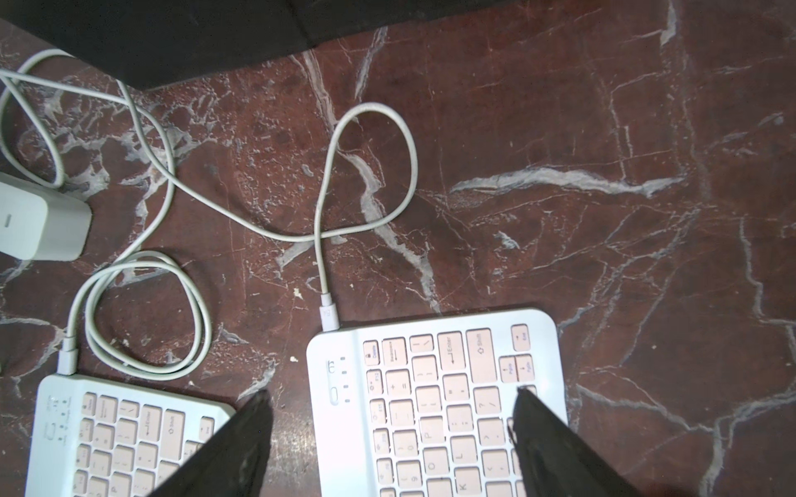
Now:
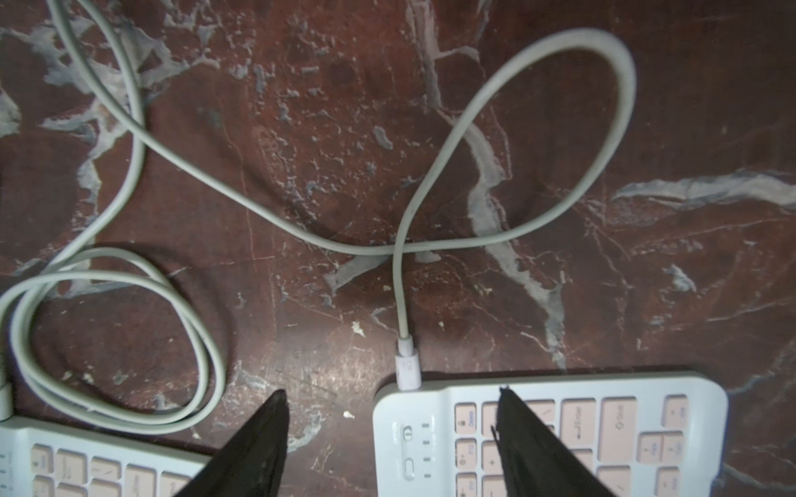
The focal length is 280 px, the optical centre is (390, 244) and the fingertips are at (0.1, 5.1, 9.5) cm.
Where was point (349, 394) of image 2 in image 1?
[293, 342]
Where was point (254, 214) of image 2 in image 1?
[233, 221]
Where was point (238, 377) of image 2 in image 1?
[220, 335]
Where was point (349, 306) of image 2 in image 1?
[291, 278]
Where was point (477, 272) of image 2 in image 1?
[371, 247]
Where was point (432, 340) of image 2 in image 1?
[347, 297]
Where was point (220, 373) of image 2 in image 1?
[208, 333]
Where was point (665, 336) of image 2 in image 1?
[506, 282]
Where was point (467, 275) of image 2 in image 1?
[365, 250]
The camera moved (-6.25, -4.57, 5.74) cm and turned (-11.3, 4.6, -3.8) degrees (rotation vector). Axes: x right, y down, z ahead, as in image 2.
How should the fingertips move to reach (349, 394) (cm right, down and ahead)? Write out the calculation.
Same point in image 1: (293, 342)
Lens distortion: small
With the camera's turn undone = (293, 342) rotated by (11.3, -4.6, 3.8) degrees = (268, 278)
Shift in y = 278 - 394 = -116 px
Pixels from centre = 278 - 244 = 34 px
Depth = (focal length * move down - pixels from centre * move ahead) / shift = (280 * (-4.57) - 34 * 5.74) / (-116) = (-1279.6 - 195.16) / (-116) = -1474.76 / (-116) = 12.7 cm
Right of the camera: about -1.9 cm
Down from the camera: about 6.3 cm
From the fingertips = (right, down, depth) - fingertips = (-1.9, 6.3, 12.7) - (0.1, 5.1, 9.5) = (-2.0, 1.2, 3.2) cm
Is that point where the fingertips would close? no
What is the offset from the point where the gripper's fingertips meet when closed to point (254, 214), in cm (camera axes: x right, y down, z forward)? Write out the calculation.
Same point in image 1: (233, 221)
Lens distortion: small
With the camera's turn undone = (233, 221) rotated by (11.3, -4.6, 3.8) degrees = (198, 149)
Shift in y = 149 - 214 = -65 px
Pixels from centre = 149 - 244 = -95 px
Depth = (focal length * move down - pixels from centre * move ahead) / shift = (280 * (-4.57) - (-95) * 5.74) / (-65) = (-1279.6 - (-545.3)) / (-65) = -734.3 / (-65) = 11.3 cm
Right of the camera = (x - centre x) * depth / focal length = (254 - 390) * 11.3 / 280 = -5.5 cm
Down from the camera = (y - centre y) * depth / focal length = (214 - 244) * 11.3 / 280 = -1.2 cm
From the fingertips = (right, down, depth) - fingertips = (-5.5, -1.2, 11.3) - (0.1, 5.1, 9.5) = (-5.6, -6.3, 1.8) cm
Is that point where the fingertips would close? no
